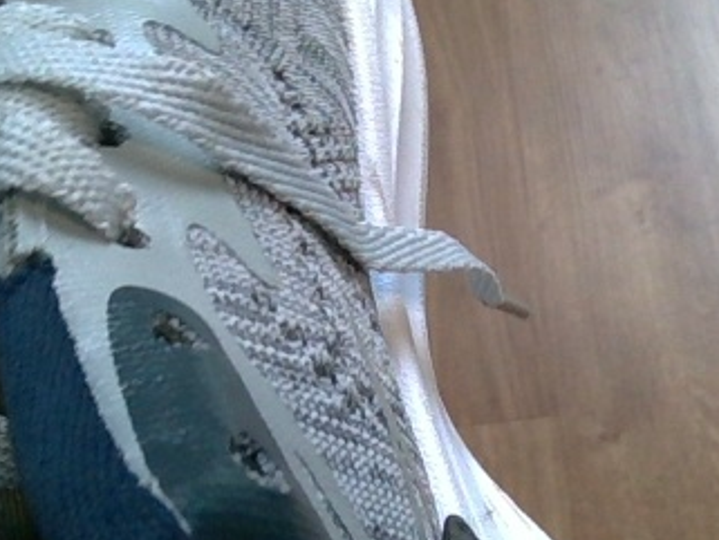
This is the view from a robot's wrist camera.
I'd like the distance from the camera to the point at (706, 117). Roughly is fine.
59 cm

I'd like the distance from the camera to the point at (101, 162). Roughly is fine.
7 cm

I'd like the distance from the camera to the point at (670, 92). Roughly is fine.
60 cm

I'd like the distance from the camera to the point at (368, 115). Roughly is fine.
13 cm

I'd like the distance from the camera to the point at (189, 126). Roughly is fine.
8 cm

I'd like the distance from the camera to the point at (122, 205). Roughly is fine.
7 cm

